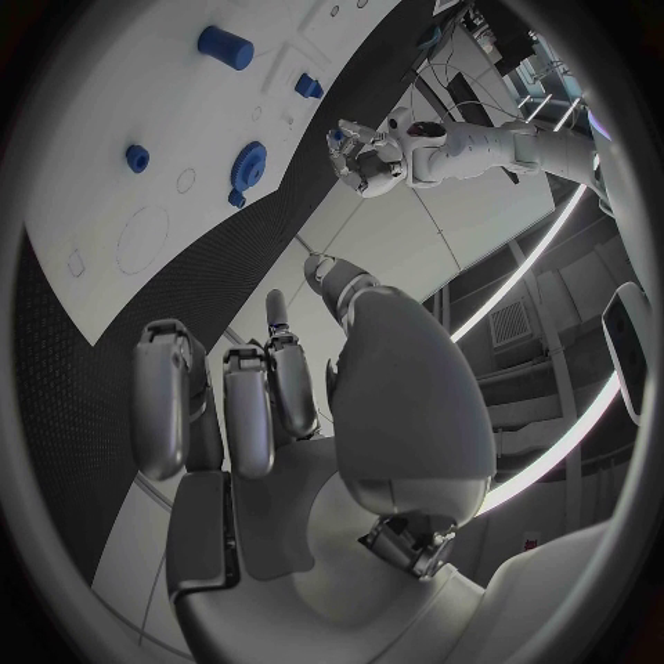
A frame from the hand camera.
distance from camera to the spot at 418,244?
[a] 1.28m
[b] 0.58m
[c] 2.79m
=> a
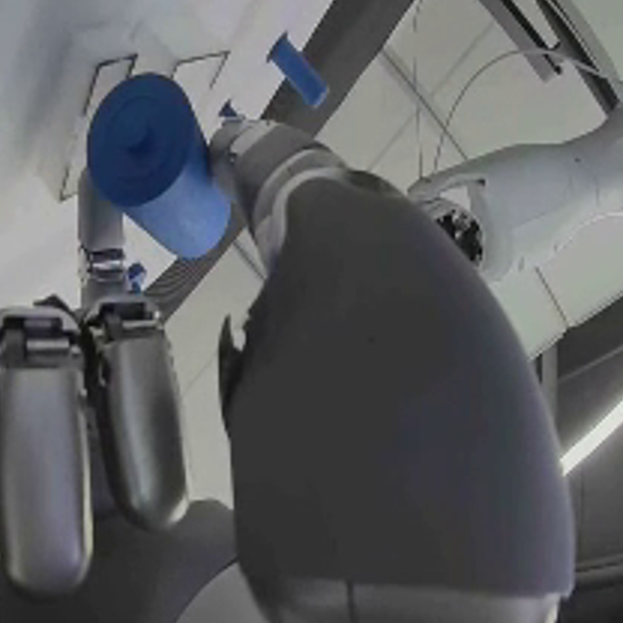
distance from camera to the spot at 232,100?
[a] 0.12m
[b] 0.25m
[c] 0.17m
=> b
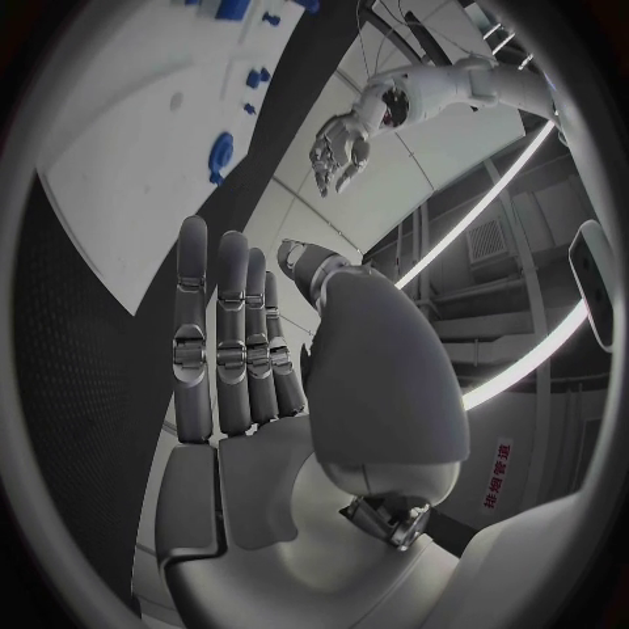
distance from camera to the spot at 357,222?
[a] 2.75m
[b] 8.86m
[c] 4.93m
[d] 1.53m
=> d
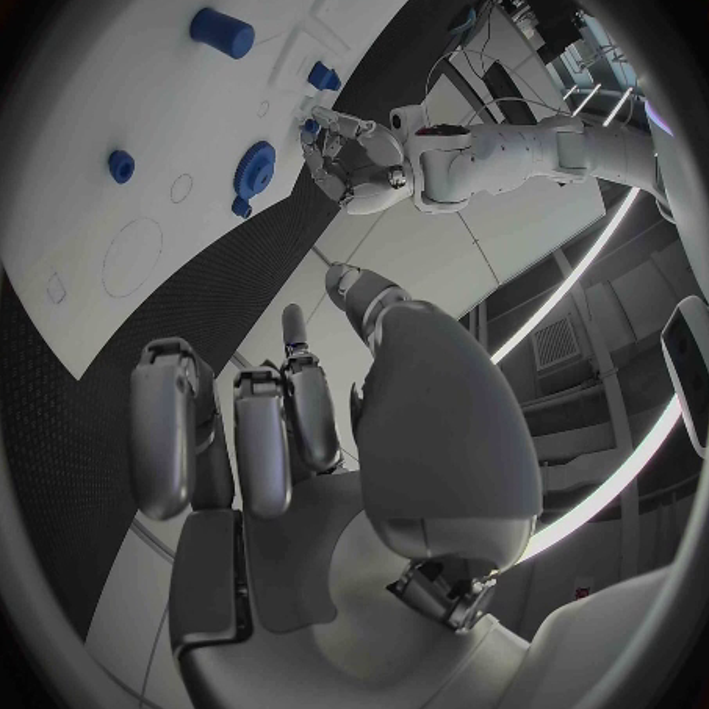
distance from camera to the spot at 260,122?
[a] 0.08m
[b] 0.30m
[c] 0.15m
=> c
